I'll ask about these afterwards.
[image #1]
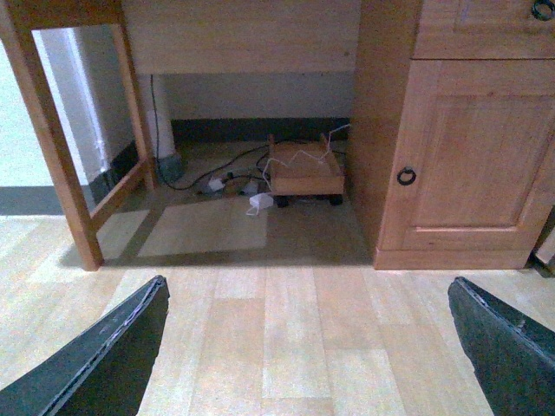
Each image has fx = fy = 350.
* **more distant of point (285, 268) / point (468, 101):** Point (285, 268).
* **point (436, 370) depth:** 669 mm.
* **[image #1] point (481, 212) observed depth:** 867 mm.
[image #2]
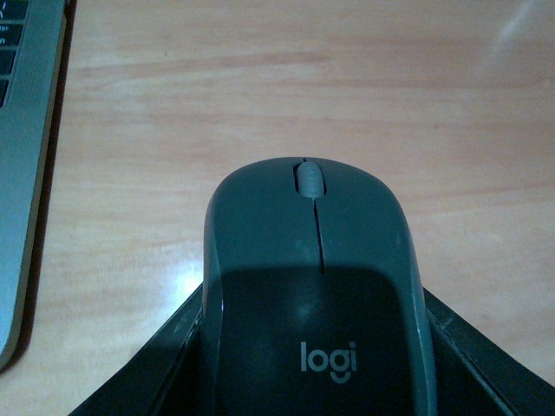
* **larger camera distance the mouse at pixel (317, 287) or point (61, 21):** Point (61, 21).
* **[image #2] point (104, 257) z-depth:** 113 mm.
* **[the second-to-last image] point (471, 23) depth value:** 651 mm.
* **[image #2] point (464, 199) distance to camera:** 145 mm.
